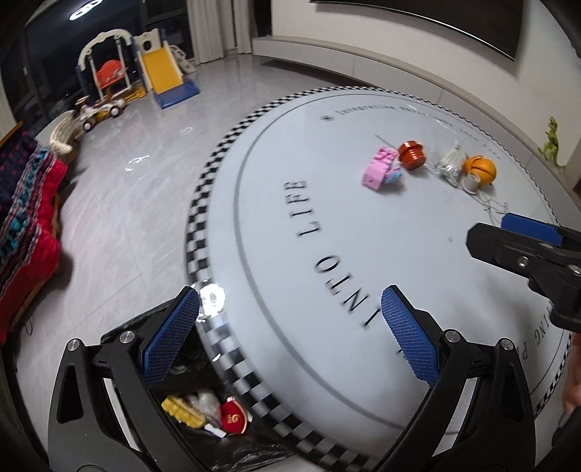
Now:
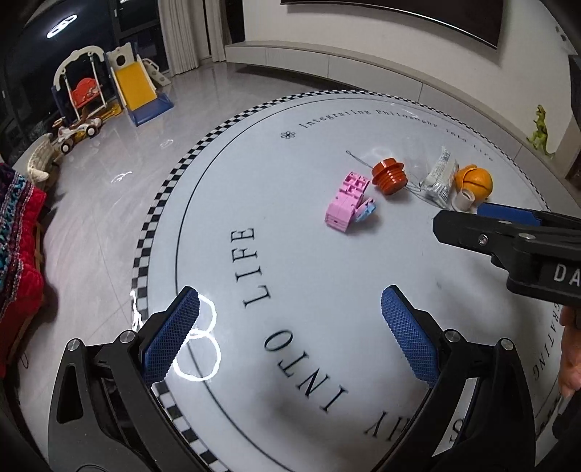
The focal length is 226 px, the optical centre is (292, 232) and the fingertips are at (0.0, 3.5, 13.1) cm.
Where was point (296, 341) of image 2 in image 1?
[342, 264]
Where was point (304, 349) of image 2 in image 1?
[349, 271]
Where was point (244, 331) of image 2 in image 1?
[298, 254]
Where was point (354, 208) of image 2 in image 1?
[386, 171]
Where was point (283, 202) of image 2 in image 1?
[327, 165]
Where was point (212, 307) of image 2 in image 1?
[270, 236]
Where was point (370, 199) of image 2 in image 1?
[398, 167]
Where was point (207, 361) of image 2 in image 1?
[264, 280]
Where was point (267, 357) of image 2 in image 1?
[317, 277]
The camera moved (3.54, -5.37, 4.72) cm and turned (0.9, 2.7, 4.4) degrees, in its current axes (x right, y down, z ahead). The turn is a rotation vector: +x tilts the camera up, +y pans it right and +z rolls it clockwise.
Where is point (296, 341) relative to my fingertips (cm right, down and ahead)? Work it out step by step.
Match in image 1: (342, 264)
Lens distortion: too large to triangulate
Depth by eye ≈ 15.9 cm
Right of the camera ≈ 0.3 cm
Down from the camera ≈ 8.4 cm
Offset = (right, down, depth) − fingertips = (0.3, 8.4, 15.9) − (0.0, 3.5, 13.1) = (0.3, 4.9, 2.8) cm
Would closing now pinch that exact spot? no
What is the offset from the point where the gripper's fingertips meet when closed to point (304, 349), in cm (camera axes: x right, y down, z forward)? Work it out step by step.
Match in image 1: (349, 271)
Lens distortion: too large to triangulate
Depth by eye ≈ 15.5 cm
Right of the camera ≈ 0.9 cm
Down from the camera ≈ 9.0 cm
Offset = (right, down, depth) − fingertips = (0.9, 9.0, 15.5) − (0.0, 3.5, 13.1) = (0.9, 5.5, 2.4) cm
Would closing now pinch that exact spot? no
